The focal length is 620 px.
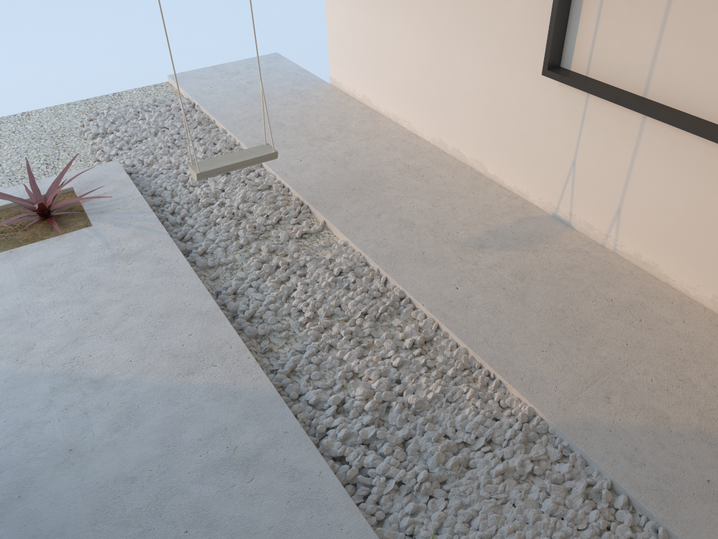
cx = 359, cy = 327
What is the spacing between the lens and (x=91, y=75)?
7697 millimetres

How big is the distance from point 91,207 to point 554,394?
2779mm

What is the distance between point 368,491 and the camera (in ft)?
7.14

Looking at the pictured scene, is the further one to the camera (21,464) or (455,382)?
(455,382)

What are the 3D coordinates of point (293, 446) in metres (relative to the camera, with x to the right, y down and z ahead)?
(-0.24, 0.42, 2.23)

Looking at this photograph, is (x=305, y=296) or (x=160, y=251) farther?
(x=160, y=251)

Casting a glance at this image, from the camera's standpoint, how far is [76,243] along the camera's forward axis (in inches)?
131

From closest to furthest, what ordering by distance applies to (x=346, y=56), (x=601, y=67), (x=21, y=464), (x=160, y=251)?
(x=21, y=464) → (x=601, y=67) → (x=160, y=251) → (x=346, y=56)

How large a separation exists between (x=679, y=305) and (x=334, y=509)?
189 cm

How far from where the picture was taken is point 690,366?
2549 millimetres

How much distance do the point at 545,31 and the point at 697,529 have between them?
238cm

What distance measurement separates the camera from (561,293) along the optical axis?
294cm

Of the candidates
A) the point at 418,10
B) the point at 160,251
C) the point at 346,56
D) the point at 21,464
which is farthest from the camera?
the point at 346,56

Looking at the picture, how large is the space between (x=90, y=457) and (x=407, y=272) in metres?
1.67

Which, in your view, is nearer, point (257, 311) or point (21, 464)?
point (21, 464)

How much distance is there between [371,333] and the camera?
2.83m

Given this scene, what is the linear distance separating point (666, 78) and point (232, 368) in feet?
7.12

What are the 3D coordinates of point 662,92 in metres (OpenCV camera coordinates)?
(1.29, -1.00, 2.62)

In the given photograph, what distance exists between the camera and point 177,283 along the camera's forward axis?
3010 millimetres

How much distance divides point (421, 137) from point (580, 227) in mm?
1481

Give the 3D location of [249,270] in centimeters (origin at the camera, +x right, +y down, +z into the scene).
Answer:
(-58, -30, 326)

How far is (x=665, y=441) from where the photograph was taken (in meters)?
2.26

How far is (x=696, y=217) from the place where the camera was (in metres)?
2.72
